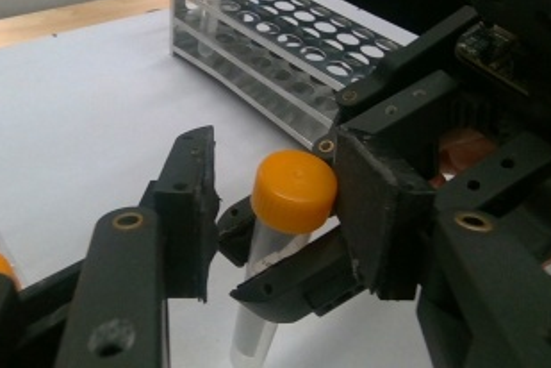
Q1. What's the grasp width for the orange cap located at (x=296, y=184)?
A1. 0.8 inches

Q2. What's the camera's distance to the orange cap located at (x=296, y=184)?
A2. 3.9 inches

